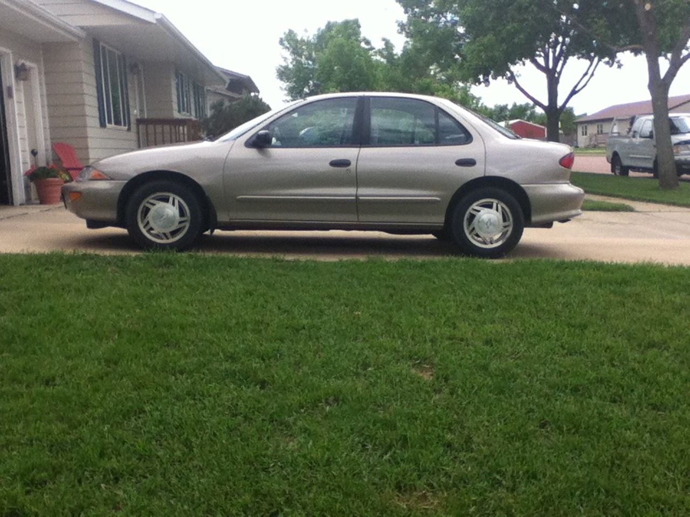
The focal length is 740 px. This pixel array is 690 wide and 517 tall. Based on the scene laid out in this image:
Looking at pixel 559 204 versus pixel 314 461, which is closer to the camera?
pixel 314 461

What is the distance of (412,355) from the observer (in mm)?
3836

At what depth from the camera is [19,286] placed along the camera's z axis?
4.91m

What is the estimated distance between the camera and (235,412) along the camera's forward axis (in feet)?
10.5

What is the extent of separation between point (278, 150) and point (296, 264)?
1394 millimetres

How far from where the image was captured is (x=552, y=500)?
8.71ft

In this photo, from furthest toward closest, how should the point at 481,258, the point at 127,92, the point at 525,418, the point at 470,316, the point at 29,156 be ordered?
the point at 127,92
the point at 29,156
the point at 481,258
the point at 470,316
the point at 525,418

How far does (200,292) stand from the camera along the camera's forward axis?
4.86 metres

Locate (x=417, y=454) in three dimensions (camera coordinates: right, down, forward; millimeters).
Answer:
(281, 762, 2889)

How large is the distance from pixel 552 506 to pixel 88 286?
3.45m

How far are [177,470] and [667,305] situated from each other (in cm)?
336

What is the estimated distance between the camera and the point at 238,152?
6.71m

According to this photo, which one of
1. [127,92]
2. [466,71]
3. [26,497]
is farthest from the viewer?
[466,71]

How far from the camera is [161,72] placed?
1786 centimetres

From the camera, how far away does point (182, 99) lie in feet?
65.5

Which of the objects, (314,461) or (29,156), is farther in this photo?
(29,156)

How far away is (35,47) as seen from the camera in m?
12.4

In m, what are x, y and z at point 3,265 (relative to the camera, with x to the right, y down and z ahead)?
(-2.50, 0.05, 5.44)

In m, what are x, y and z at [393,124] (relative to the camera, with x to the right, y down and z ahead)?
(0.45, -1.25, 6.93)

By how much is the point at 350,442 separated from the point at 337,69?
54.3 metres

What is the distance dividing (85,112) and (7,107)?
5.98ft

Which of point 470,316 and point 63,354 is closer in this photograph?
point 63,354

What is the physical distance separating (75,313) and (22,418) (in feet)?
4.31
